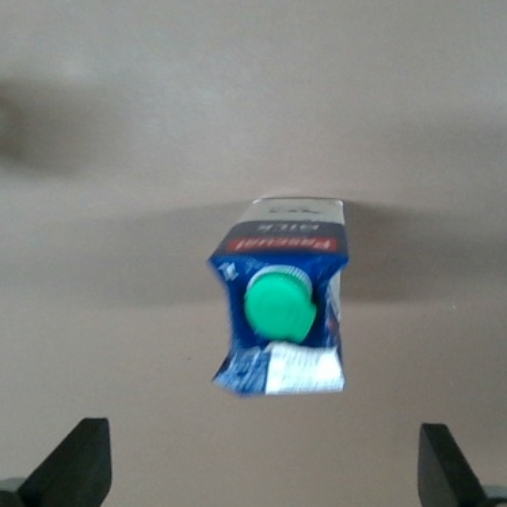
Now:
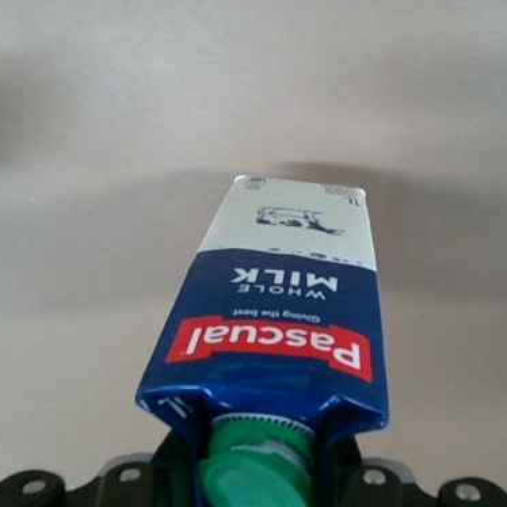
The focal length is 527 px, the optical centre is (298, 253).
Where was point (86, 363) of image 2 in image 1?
[126, 354]
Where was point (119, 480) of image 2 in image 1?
on the gripper
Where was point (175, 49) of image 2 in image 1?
[220, 83]
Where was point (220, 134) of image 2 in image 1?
[254, 154]
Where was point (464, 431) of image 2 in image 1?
[462, 423]
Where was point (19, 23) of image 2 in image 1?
[93, 60]
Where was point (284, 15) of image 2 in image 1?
[310, 57]
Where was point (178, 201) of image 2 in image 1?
[216, 209]
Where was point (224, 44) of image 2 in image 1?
[261, 79]
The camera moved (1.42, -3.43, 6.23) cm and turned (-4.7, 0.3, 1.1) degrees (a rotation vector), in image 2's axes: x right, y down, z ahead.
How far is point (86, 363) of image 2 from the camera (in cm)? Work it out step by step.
Same point in image 1: (126, 354)
Lens distortion: small
With the camera's turn undone = (126, 354) rotated by (4.7, -0.3, -1.1) degrees = (127, 313)
Shift in y = 313 − 363 = -50 px
Pixels from centre = 313 − 253 = 60 px
Depth = (focal length × move down − pixels from centre × move ahead) ÷ shift = (527 × (-3.43) − 60 × 6.23) ÷ (-50) = (-1807.61 − 373.8) ÷ (-50) = -2181.41 ÷ (-50) = 43.6 cm
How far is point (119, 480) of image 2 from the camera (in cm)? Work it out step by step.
Same point in image 1: it moves with the camera, so can't triangulate
Estimated depth ≈ 11.4 cm
